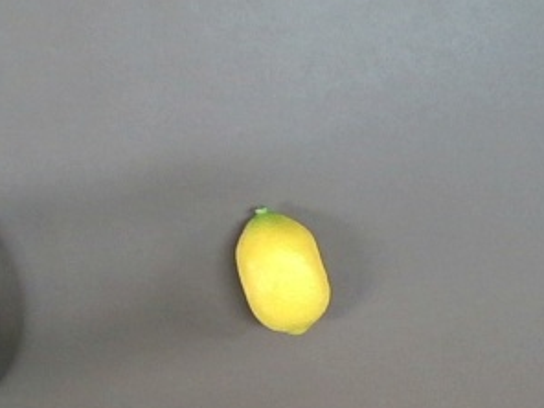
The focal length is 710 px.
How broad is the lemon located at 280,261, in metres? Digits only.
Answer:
0.057
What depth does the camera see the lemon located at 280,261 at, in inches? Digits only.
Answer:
18.8
